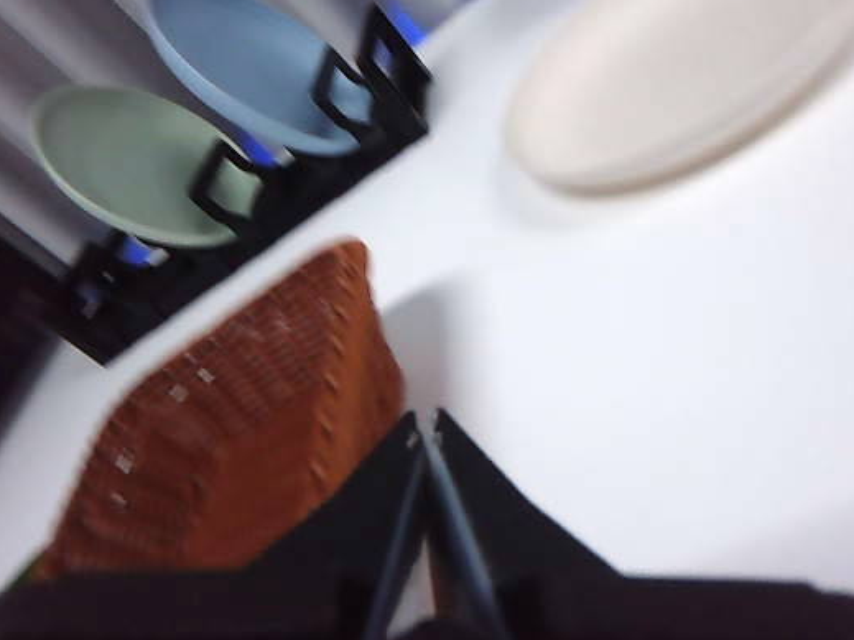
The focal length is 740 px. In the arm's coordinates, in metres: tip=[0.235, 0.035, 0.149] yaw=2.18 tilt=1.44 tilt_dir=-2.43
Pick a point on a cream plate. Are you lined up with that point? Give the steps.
Cream plate: pixel (693, 43)
Going straight down, the gripper lands: below the image
Error right in the image ≈ 0.114 m
Error up in the image ≈ 0.331 m
Image right, in the arm's axes = (cos(yaw), sin(yaw)) = (cos(2.18), sin(2.18)) = (-0.572, 0.820)
Image up, in the arm's axes = (-sin(yaw), cos(yaw)) = (-0.820, -0.572)
Move = error right × image right + error up × image up = 0.114 × (-0.572, 0.820) + 0.331 × (-0.820, -0.572) = (-0.337, -0.096) m
New position = tip + move = (0.235, 0.035) + (-0.337, -0.096) = (-0.102, -0.061) m
Length of the move = √((-0.337)² + (-0.096)²) = 0.350 m
Lined up (within 0.02 m)? 0.350 ≥ 0.02, so no
